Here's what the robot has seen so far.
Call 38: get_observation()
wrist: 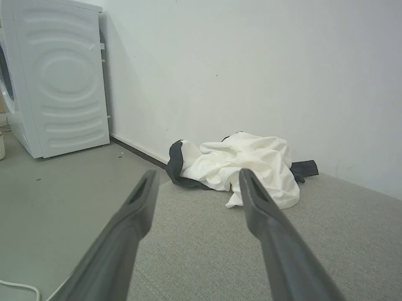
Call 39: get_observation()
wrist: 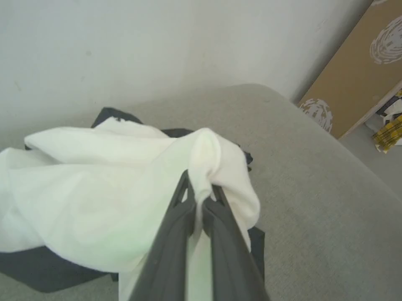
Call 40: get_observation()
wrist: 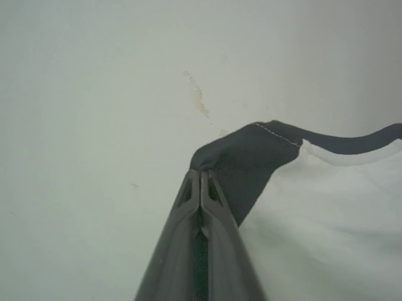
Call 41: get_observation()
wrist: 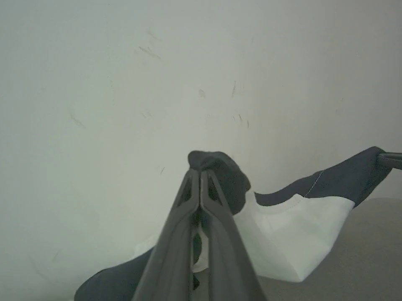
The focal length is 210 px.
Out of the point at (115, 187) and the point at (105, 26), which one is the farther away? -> the point at (115, 187)
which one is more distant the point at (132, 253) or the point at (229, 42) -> the point at (132, 253)
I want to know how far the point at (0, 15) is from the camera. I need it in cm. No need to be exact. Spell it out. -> twenty-four centimetres
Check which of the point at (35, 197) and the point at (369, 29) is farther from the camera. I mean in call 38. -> the point at (35, 197)
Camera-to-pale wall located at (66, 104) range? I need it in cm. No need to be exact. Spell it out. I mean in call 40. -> twenty-eight centimetres
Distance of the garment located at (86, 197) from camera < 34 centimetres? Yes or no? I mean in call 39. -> yes
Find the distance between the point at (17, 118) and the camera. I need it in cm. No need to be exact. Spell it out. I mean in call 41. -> twenty-eight centimetres
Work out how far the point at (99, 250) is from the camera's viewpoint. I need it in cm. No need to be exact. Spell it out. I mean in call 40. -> thirty-six centimetres
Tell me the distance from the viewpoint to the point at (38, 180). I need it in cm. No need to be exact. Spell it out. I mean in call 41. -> thirty-one centimetres
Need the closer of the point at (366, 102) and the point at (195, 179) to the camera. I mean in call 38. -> the point at (195, 179)
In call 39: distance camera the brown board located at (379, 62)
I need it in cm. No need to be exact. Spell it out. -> sixty-nine centimetres
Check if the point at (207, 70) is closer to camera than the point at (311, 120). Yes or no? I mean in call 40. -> yes
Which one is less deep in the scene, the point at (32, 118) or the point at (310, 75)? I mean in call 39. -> the point at (32, 118)
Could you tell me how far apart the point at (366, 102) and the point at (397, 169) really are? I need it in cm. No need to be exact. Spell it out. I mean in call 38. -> twenty-one centimetres
